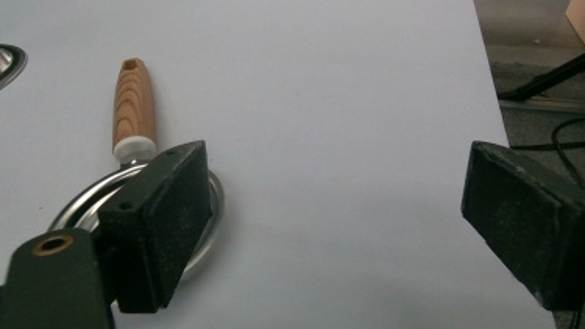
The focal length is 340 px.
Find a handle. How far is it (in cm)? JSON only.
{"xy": [133, 144], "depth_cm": 17.1}
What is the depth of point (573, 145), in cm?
109.1
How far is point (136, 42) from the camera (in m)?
0.31
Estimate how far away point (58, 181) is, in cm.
18.3
